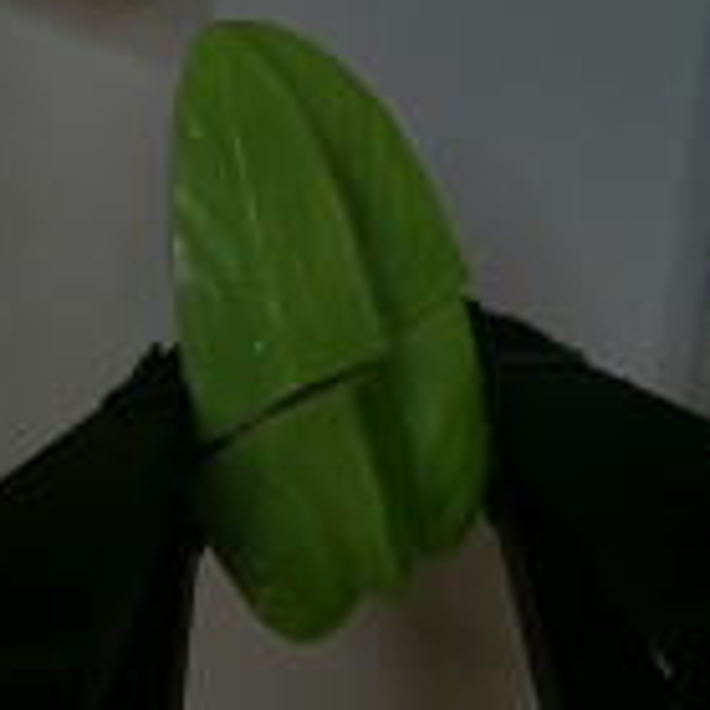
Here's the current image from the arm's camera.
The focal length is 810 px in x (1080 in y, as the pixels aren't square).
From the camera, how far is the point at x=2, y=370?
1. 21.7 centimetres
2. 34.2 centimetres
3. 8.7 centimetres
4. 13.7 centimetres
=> 1
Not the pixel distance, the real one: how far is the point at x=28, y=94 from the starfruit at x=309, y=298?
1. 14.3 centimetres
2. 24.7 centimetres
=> 1
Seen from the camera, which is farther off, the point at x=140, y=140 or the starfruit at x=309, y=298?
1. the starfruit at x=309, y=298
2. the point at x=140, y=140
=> 2
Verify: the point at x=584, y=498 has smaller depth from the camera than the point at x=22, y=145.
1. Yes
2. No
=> 1
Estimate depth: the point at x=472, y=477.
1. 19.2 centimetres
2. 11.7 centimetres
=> 2
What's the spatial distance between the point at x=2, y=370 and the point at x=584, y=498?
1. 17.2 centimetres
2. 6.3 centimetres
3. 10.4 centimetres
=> 1
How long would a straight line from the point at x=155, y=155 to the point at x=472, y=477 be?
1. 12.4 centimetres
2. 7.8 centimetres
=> 1
